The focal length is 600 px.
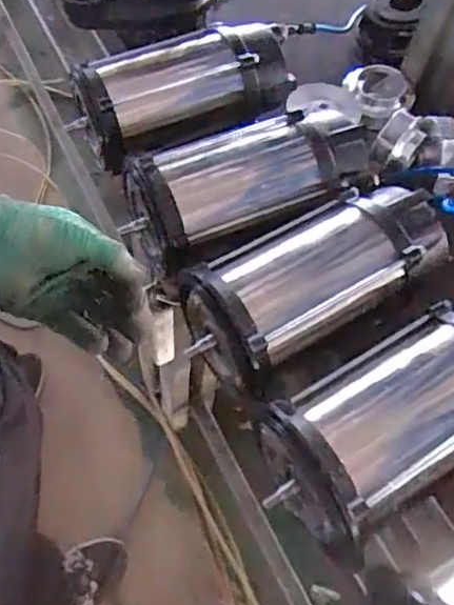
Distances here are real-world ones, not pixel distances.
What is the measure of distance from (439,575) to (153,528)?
0.945 m

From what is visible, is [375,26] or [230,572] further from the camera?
[230,572]

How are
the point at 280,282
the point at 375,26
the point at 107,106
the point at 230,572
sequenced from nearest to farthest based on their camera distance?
the point at 280,282 < the point at 107,106 < the point at 375,26 < the point at 230,572

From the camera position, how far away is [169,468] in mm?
1382

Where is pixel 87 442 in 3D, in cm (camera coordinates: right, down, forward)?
(-32.5, 31.5, 142.4)

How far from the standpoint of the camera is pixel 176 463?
1381mm

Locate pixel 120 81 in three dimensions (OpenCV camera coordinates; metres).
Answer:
(-0.129, -0.269, 0.687)

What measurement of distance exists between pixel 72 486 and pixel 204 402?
0.380m

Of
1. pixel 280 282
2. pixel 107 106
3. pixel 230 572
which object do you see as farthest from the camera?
pixel 230 572

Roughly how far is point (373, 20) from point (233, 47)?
0.254 m

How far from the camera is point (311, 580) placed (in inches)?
51.87

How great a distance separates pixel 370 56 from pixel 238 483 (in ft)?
2.610

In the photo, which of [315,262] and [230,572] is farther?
[230,572]

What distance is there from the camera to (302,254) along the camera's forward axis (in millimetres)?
590

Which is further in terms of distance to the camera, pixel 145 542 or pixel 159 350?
pixel 145 542

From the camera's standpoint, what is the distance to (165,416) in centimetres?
136.7

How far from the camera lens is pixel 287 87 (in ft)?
2.365

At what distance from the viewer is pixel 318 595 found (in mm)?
1306

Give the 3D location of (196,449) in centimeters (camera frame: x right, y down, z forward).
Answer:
(-7.2, 31.5, 137.7)

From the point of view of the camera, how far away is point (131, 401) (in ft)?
4.683

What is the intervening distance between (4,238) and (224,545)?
3.393 ft

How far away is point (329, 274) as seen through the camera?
592mm

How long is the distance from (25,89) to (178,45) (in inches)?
54.18
